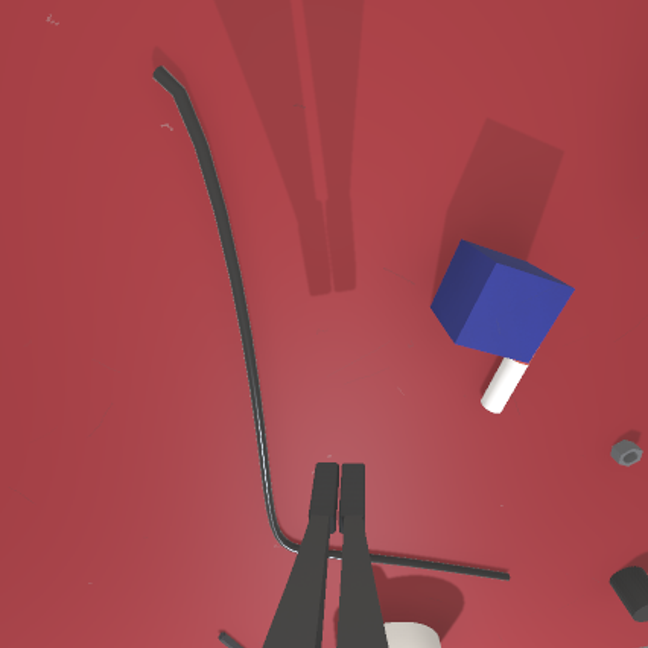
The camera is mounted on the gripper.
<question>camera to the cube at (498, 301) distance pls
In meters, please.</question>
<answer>0.112 m.</answer>
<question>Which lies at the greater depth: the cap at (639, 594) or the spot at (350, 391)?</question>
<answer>The cap at (639, 594).</answer>
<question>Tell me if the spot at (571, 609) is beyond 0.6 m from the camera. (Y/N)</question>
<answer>N.</answer>
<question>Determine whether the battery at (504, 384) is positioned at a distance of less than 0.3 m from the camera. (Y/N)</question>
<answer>Y.</answer>
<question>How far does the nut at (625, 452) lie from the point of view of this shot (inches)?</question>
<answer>7.2 in.</answer>
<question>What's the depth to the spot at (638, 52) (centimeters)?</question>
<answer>10.4 cm.</answer>
